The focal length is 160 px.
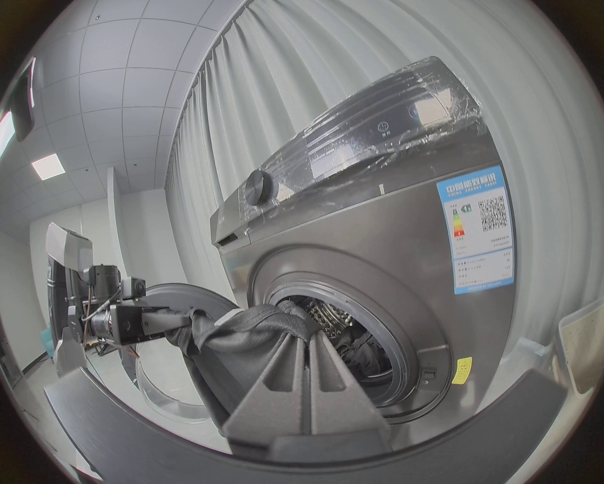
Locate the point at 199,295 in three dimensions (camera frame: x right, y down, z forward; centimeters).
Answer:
(-25.3, 13.3, 35.0)

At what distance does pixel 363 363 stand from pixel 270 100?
1.220 metres

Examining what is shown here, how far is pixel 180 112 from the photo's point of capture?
5.393 feet

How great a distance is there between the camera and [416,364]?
168mm

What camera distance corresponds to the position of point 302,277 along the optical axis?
271 millimetres

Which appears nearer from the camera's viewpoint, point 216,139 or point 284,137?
point 284,137

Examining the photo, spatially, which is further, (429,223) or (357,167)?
(357,167)

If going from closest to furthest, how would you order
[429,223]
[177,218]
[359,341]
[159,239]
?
[429,223]
[359,341]
[177,218]
[159,239]

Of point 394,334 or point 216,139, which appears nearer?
point 394,334

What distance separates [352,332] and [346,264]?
421mm

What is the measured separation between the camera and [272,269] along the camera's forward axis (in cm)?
31.3

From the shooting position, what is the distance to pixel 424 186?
12.4 centimetres

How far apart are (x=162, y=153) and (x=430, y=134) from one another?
3.885 meters

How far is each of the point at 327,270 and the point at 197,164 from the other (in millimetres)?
1870

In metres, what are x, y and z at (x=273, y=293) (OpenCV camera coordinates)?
(-0.059, 0.107, 0.327)

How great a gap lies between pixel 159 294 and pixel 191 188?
1.858 m

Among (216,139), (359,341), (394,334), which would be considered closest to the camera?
(394,334)

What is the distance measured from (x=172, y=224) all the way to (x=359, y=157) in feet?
14.169

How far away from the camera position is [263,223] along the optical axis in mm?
276

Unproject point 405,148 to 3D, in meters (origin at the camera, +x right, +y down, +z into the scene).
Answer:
(0.093, -0.084, 0.120)

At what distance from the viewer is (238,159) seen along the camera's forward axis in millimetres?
984

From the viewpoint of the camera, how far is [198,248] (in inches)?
77.89

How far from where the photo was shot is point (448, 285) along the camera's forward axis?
5.03 inches
